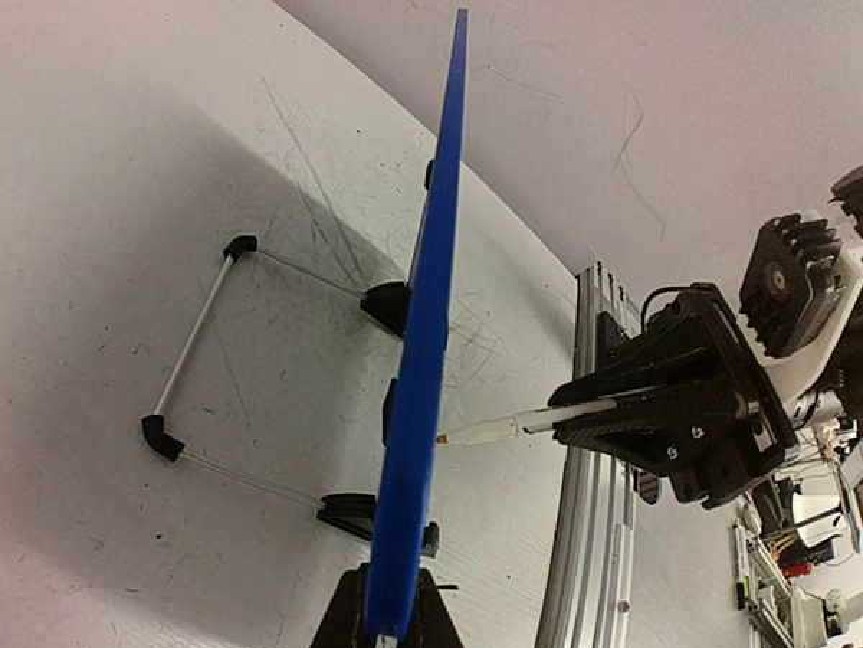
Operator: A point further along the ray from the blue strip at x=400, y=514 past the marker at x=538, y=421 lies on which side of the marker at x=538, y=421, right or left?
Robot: right
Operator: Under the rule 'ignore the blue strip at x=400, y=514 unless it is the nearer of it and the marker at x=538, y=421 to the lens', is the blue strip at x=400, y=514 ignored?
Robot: no
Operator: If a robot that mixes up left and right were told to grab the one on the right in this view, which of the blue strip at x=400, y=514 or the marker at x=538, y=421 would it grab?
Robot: the blue strip
